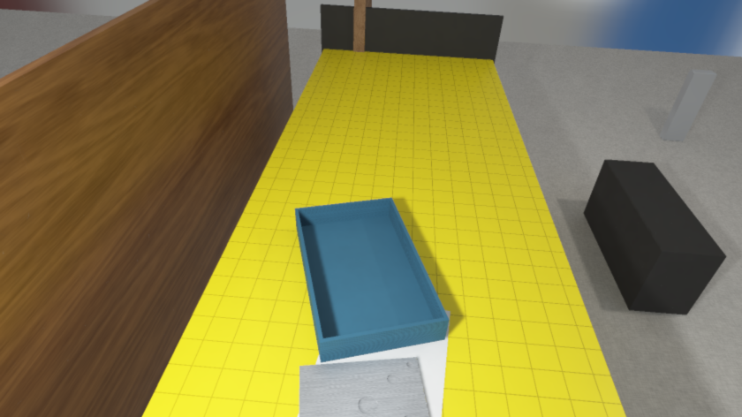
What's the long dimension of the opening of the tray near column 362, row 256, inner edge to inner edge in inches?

14.5 inches.

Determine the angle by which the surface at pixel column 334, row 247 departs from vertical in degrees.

90 deg.

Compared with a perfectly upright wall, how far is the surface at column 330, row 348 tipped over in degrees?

0 deg.

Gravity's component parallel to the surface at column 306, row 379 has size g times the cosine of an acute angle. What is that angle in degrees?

90 deg.

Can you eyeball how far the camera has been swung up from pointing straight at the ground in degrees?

53 deg.

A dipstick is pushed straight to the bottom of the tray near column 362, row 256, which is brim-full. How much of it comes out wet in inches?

2.0 inches.

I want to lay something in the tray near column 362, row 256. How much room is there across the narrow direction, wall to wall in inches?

8.7 inches.

